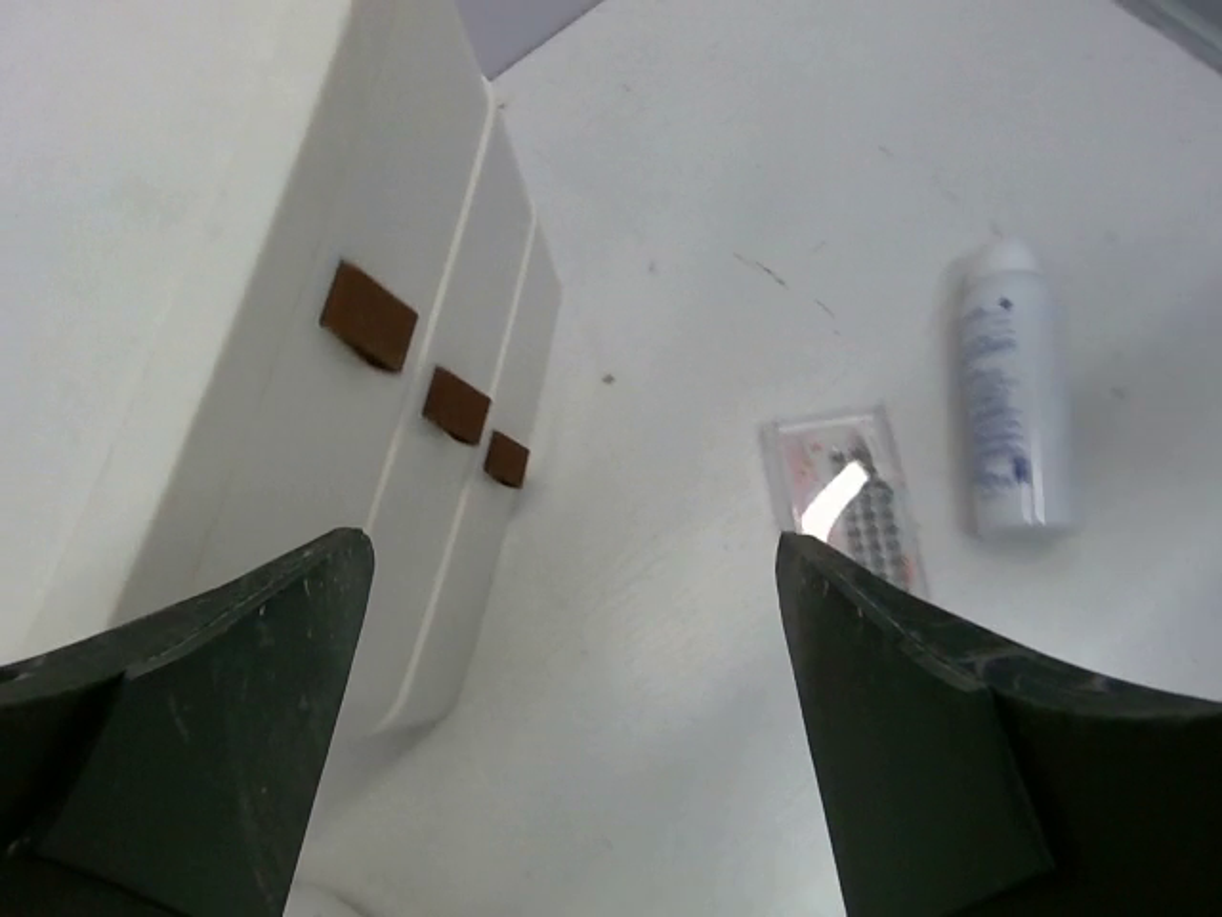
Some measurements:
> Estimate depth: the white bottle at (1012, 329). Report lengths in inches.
14.3 inches
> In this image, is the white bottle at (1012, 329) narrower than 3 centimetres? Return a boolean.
false
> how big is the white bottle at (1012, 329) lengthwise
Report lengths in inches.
5.8 inches
